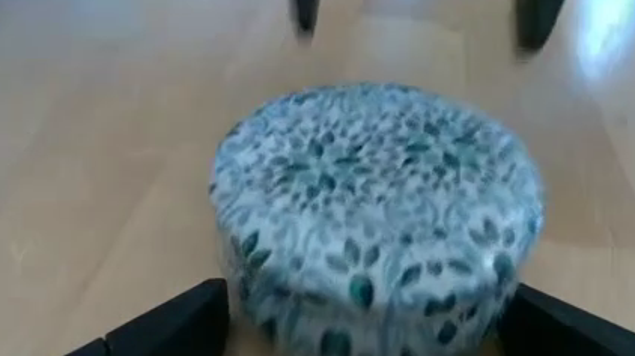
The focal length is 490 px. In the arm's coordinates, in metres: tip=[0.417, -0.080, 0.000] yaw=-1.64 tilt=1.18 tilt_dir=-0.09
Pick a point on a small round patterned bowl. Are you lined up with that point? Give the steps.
Small round patterned bowl: pixel (375, 227)
Going straight down, the gripper lands at: (361, 301)
Error right in the image ≈ -0.002 m
Error up in the image ≈ -0.007 m (as if seen from straight overhead; perspective puts the point's pixel above the landing spot)
Image right, in the arm's axes = (cos(yaw), sin(yaw)) = (cos(-1.64), sin(-1.64)) = (-0.069, -0.998)
Image up, in the arm's axes = (-sin(yaw), cos(yaw)) = (0.998, -0.069)
Move = error right * image right + error up * image up = -0.002 * (-0.069, -0.998) + (-0.007) * (0.998, -0.069) = (-0.007, 0.002) m
Target = tip + move = (0.417, -0.080) + (-0.007, 0.002) = (0.410, -0.078) m
Length of the move = sqrt((-0.007)^2 + 0.002^2) = 0.007 m
Lined up (within 0.02 m)? 0.007 < 0.02, so yes
